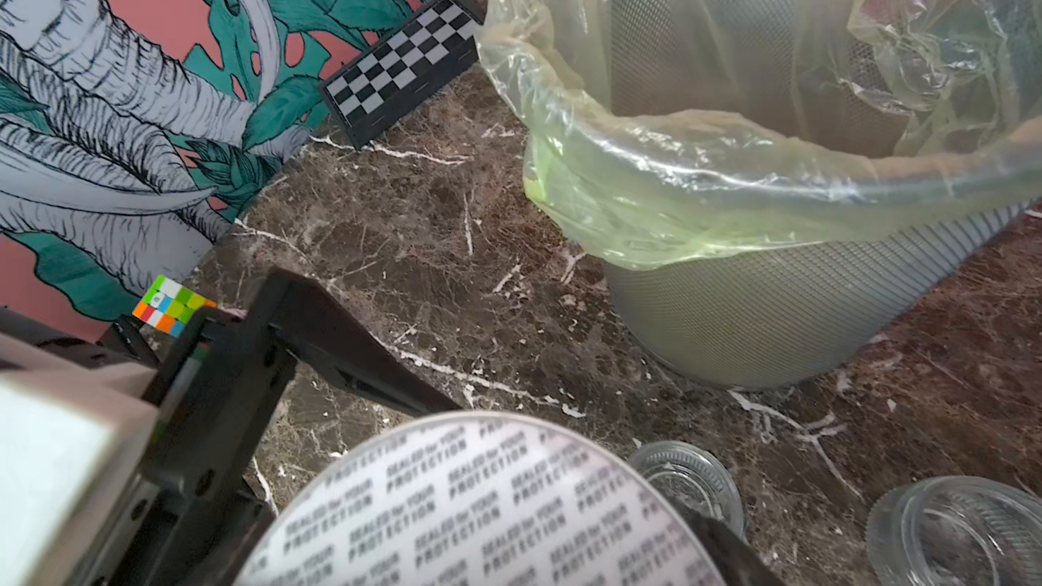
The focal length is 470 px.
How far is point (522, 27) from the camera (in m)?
0.23
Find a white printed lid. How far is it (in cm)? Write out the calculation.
Pixel: (477, 551)
Endpoints: (257, 546), (700, 546)
Size in the image = 700 − 257 = 443 px
Real size ≈ 7.2 cm
Distance = focal length × real size / size in the image = 470 × 7.2 / 443 = 7.6 cm
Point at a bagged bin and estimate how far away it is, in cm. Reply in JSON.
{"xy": [816, 44], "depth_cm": 33.7}
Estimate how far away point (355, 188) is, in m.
0.64
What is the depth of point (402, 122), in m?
0.68
